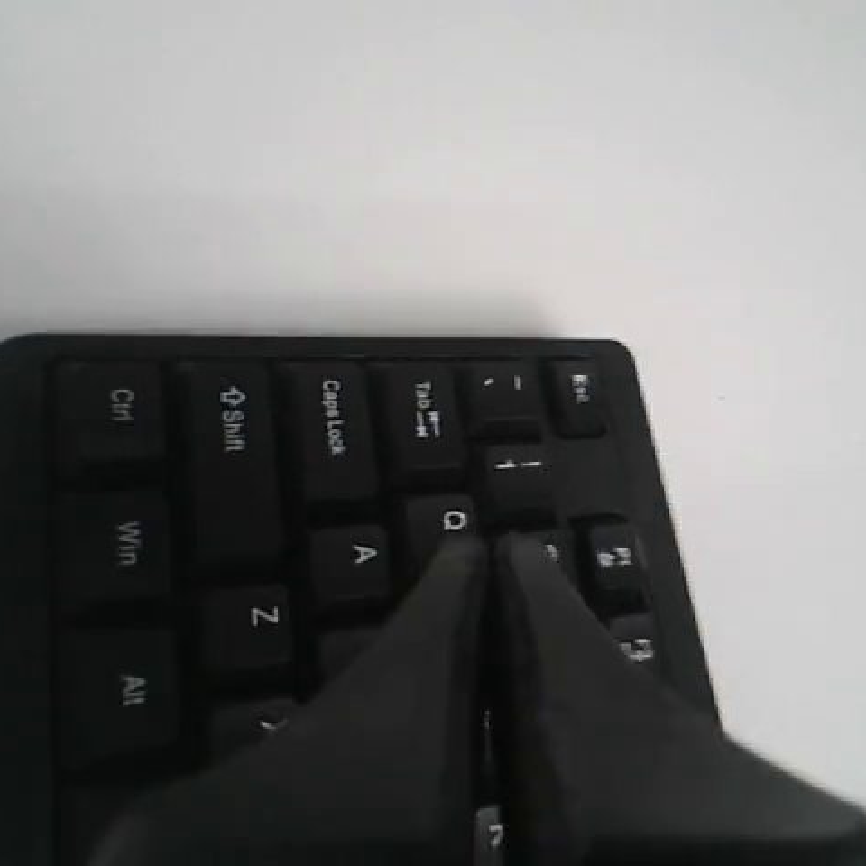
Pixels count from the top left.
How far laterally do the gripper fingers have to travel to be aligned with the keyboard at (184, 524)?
About 5.2 centimeters left, I think.

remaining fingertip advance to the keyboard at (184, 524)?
Approximately 3.8 centimeters.

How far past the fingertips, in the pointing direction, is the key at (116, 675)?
It's 1.8 centimeters.

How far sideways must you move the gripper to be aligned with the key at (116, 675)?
About 5.9 centimeters left, I think.

